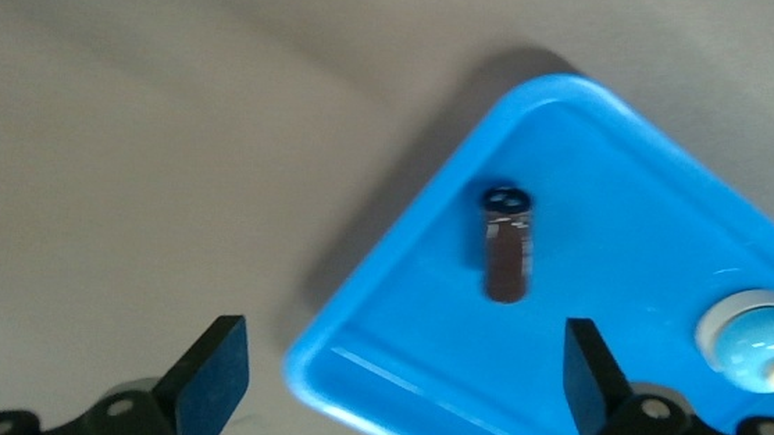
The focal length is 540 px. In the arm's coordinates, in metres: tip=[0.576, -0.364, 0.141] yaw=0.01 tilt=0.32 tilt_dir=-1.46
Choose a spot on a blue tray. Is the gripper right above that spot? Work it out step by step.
Blue tray: pixel (445, 373)
Spot straight below the gripper: (410, 152)
Gap right in the image ≈ 0.017 m
Gap up in the image ≈ -0.165 m
Image right, in the arm's axes = (cos(yaw), sin(yaw)) = (cos(0.01), sin(0.01)) = (1.000, 0.010)
Image up, in the arm's axes = (-sin(yaw), cos(yaw)) = (-0.010, 1.000)
Move = gap right · image right + gap up · image up = 0.017 · (1.000, 0.010) + (-0.165) · (-0.010, 1.000) = (0.019, -0.165) m
Target = tip + move = (0.576, -0.364) + (0.019, -0.165) = (0.595, -0.529) m
Distance to move = √(0.019² + (-0.165)²) = 0.166 m
Lined up (within 0.02 m)? 0.166 ≥ 0.02, so no
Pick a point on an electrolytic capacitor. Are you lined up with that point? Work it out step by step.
Electrolytic capacitor: pixel (507, 206)
Spot straight below the gripper: (410, 152)
Gap right in the image ≈ 0.052 m
Gap up in the image ≈ -0.023 m
Image right, in the arm's axes = (cos(yaw), sin(yaw)) = (cos(0.01), sin(0.01)) = (1.000, 0.010)
Image up, in the arm's axes = (-sin(yaw), cos(yaw)) = (-0.010, 1.000)
Move = gap right · image right + gap up · image up = 0.052 · (1.000, 0.010) + (-0.023) · (-0.010, 1.000) = (0.052, -0.022) m
Target = tip + move = (0.576, -0.364) + (0.052, -0.022) = (0.628, -0.386) m
Distance to move = √(0.052² + (-0.022)²) = 0.056 m
Lined up (within 0.02 m)? 0.056 ≥ 0.02, so no
